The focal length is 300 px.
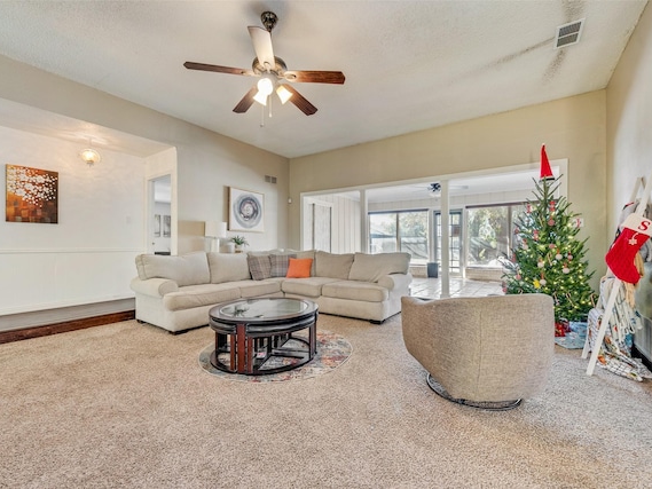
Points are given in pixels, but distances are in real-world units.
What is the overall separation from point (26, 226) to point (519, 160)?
7.06 metres

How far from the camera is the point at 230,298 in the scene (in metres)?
3.93

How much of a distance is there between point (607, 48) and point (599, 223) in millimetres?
1990

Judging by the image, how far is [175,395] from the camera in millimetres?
2079

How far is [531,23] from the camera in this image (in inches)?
102

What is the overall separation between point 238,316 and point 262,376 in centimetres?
51

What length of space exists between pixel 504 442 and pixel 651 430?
87cm

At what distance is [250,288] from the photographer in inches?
166

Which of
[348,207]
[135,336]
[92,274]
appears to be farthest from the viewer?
[348,207]

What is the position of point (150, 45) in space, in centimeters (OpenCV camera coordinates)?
(-170, -193, 297)

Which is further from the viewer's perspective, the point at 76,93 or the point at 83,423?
the point at 76,93

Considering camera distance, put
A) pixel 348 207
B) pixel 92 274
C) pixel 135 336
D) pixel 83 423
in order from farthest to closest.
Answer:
pixel 348 207
pixel 92 274
pixel 135 336
pixel 83 423

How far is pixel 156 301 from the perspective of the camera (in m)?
3.64

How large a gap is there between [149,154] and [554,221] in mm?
6076

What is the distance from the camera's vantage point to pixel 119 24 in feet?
8.87

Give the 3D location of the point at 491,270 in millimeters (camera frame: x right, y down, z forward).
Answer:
(4414, 709, 7976)

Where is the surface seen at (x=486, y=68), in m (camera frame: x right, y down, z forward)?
(1.76, -1.93, 3.27)

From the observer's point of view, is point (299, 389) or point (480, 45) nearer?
point (299, 389)

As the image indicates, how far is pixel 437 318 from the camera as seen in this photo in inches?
73.1

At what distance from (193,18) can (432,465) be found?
3560 millimetres

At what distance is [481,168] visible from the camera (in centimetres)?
452

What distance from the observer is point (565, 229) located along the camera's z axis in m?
3.34

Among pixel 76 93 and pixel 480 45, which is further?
pixel 76 93
